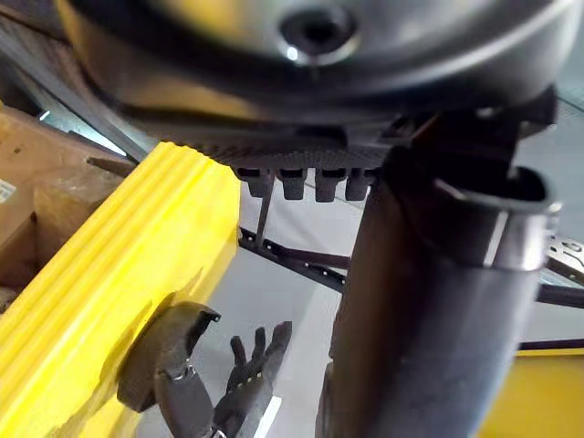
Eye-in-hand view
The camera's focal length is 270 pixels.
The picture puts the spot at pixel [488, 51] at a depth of 39 mm.
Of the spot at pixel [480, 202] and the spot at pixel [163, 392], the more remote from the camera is the spot at pixel [163, 392].
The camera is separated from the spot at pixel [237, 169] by 101 mm.
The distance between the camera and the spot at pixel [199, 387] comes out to 275 mm.
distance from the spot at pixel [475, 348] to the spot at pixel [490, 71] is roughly 46 mm
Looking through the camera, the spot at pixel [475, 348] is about 48 mm away.
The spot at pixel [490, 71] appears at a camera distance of 41 mm.
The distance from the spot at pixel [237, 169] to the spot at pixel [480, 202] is 81 mm.
